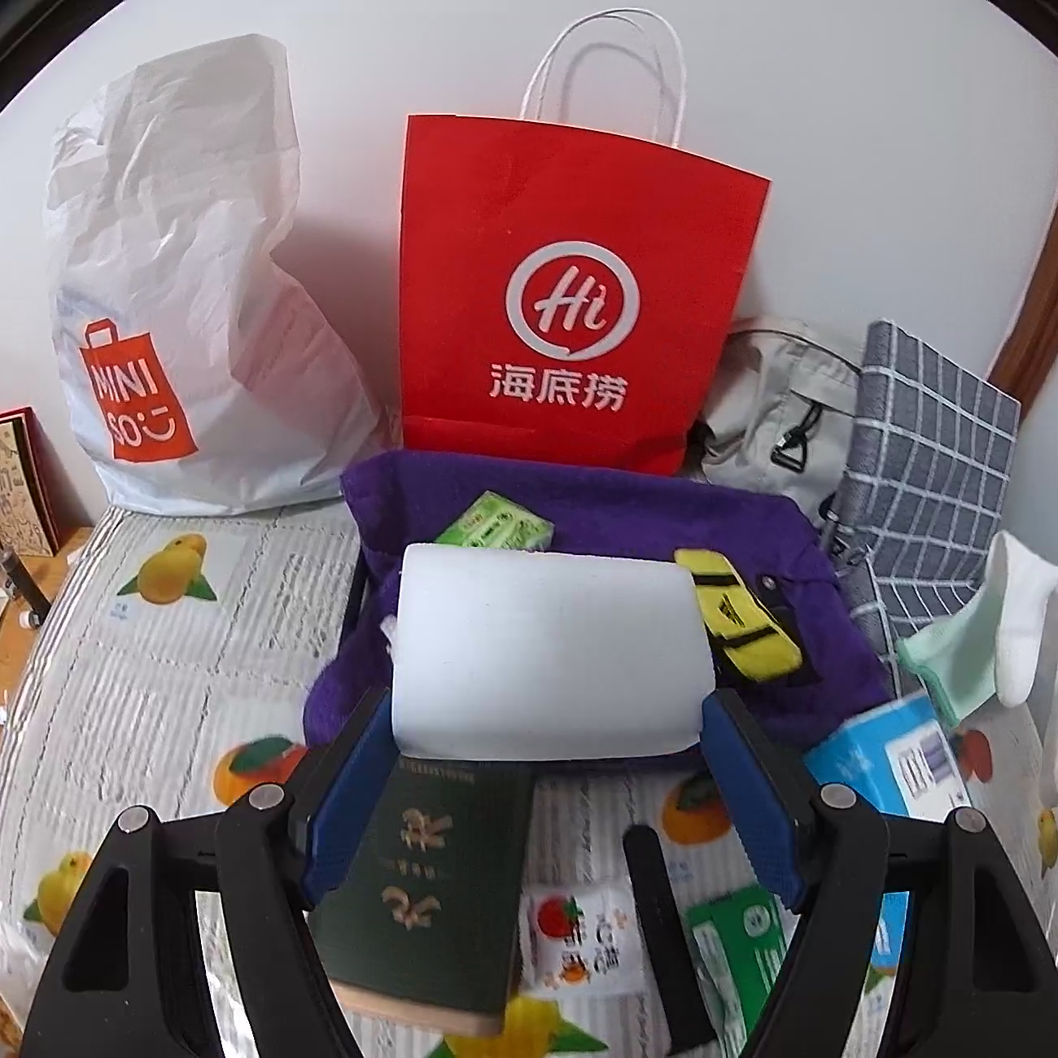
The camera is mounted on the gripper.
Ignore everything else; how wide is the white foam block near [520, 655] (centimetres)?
5.1
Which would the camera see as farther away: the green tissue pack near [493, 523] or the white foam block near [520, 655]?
green tissue pack
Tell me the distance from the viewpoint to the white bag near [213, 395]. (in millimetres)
222
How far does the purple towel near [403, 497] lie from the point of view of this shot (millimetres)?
339
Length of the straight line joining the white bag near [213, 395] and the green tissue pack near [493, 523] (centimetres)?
19.2
